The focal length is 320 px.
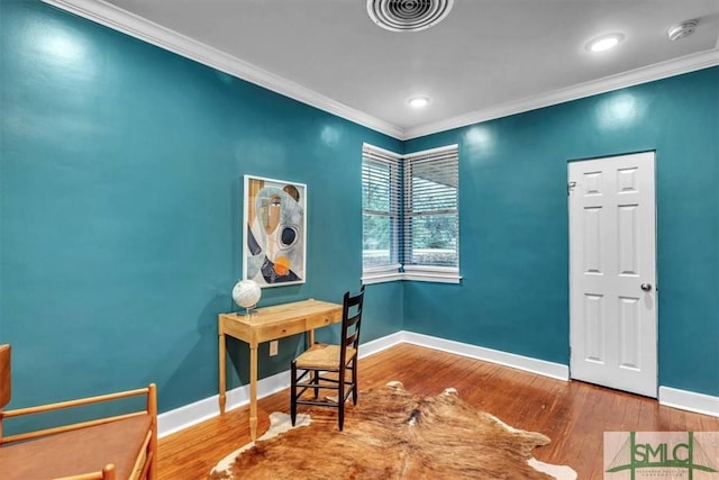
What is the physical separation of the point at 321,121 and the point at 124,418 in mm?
2766

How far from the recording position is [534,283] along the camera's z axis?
3.24 meters

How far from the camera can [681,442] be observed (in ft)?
6.82

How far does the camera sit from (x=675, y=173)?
2.56 metres

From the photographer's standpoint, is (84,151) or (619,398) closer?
(84,151)

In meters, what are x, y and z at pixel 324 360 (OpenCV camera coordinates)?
(-0.26, 0.88, 2.34)

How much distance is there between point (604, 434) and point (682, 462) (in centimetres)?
37

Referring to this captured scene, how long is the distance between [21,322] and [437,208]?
12.1 feet

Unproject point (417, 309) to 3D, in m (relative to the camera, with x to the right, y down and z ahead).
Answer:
(0.75, 0.90, 4.11)

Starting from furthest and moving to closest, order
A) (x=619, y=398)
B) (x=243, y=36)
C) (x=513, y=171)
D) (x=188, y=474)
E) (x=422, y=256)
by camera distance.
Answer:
1. (x=422, y=256)
2. (x=513, y=171)
3. (x=619, y=398)
4. (x=243, y=36)
5. (x=188, y=474)

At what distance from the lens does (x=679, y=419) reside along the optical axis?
233 cm

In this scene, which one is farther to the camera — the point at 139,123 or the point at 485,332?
the point at 485,332

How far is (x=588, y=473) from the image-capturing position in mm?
1782

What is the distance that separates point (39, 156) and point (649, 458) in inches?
155

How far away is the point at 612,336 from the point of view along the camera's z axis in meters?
2.83

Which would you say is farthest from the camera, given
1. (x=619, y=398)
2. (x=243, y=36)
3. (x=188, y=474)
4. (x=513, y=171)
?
(x=513, y=171)

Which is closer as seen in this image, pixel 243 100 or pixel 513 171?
pixel 243 100

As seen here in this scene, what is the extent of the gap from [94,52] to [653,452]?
421 cm

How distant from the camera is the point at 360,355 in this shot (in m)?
3.64

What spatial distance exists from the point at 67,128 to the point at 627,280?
4220 mm

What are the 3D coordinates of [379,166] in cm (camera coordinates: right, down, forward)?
(25, -91, 398)

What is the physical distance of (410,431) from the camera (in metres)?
2.20

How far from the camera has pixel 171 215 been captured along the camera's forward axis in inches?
87.0
